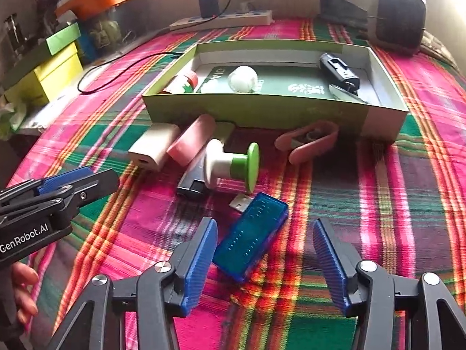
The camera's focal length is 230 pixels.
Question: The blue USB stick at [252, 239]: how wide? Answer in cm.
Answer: 2.4 cm

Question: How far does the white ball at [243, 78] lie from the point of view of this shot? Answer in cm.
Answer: 21.8 cm

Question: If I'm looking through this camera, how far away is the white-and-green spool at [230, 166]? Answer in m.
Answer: 0.142 m

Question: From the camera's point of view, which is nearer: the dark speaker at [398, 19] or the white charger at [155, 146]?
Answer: The white charger

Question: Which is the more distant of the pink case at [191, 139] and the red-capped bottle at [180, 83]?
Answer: The red-capped bottle

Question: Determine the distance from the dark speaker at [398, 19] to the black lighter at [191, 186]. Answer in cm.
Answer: 43.5 cm

